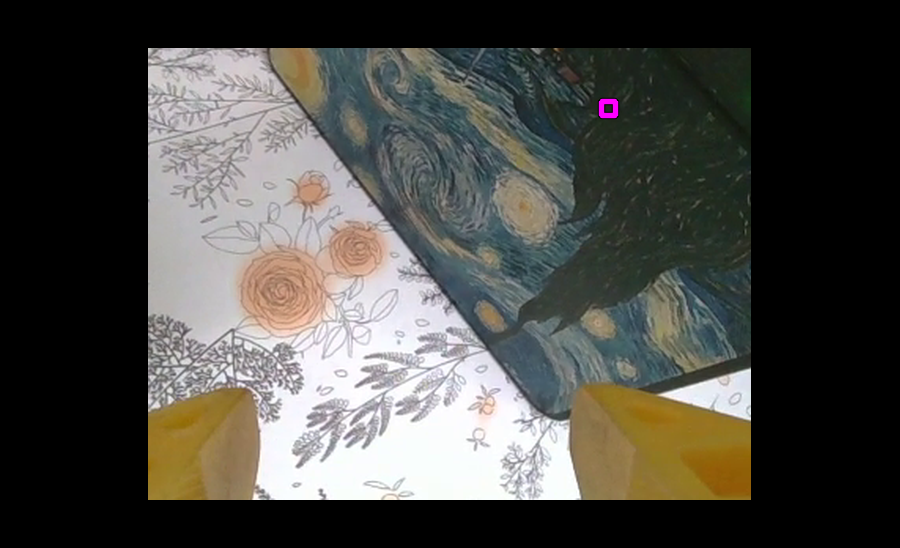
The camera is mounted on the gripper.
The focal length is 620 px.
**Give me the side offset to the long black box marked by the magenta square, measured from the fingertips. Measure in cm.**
right: 6.1 centimeters

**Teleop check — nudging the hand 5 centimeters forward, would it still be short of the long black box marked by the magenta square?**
yep

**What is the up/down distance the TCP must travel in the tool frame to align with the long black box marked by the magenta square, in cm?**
up: 1.0 centimeters

